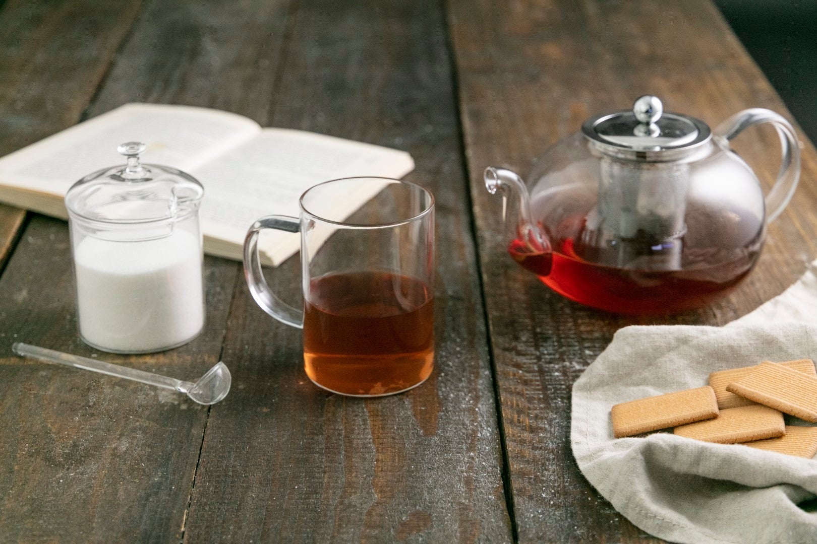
Measure the width of the glass sugar bowl @ <137, 256> from the image. [centimeters] No need to be exact.
around 8 cm
Sanity check: how long is the glass lid with knob @ <134, 192> really? [centimeters] No need to be exact.
around 9 cm
What distance separates the glass lid with knob @ <134, 192> from the camera? [centimeters] No need to be exact.
around 88 cm
Does the glass mug @ <358, 284> have a width larger than 26 cm? Return a boolean.
false
Along whichever side is longest, how long is the glass spoon @ <191, 389>? [centimeters] No need to be exact.
around 13 cm
From this vantage point, how far off is the glass sugar bowl @ <137, 256>? [centimeters] No need to be exact.
around 88 cm
Not the pixel distance, the real one: how far is the glass mug @ <358, 284> from the glass sugar bowl @ <137, 256>? [centimeters] No need to be exact.
around 14 cm
The length of the glass sugar bowl @ <137, 256> is what? [centimeters] No need to be exact.
around 13 cm
